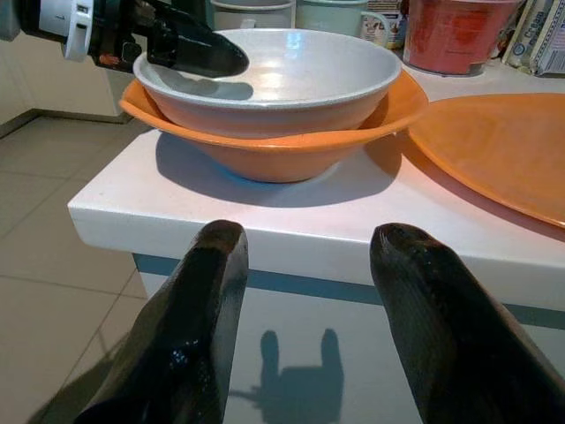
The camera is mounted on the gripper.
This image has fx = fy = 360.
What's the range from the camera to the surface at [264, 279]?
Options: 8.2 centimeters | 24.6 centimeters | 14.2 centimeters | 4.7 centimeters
24.6 centimeters
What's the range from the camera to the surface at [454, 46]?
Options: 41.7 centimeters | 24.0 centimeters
41.7 centimeters
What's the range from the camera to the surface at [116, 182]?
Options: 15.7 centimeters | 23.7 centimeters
23.7 centimeters
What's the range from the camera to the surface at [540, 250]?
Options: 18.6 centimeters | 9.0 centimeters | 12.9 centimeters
18.6 centimeters
